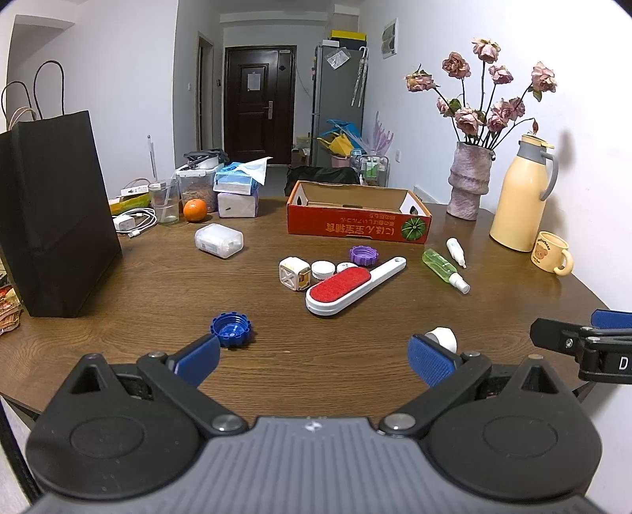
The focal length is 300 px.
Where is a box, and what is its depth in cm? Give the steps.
Location: (319, 209)
Edges: (287, 206), (431, 217)
Apparent size = sqrt((431 - 287)^2 + (217 - 206)^2) = 144 px
Physical size ≈ 32.6 cm
Depth = focal length * physical size / apparent size = 300 * 32.6 / 144 = 67.9 cm
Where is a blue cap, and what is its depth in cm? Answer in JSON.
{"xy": [231, 327], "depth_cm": 38.9}
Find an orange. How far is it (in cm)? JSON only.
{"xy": [194, 211], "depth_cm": 70.0}
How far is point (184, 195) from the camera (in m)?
0.751
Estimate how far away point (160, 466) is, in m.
0.041
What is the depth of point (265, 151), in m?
4.736
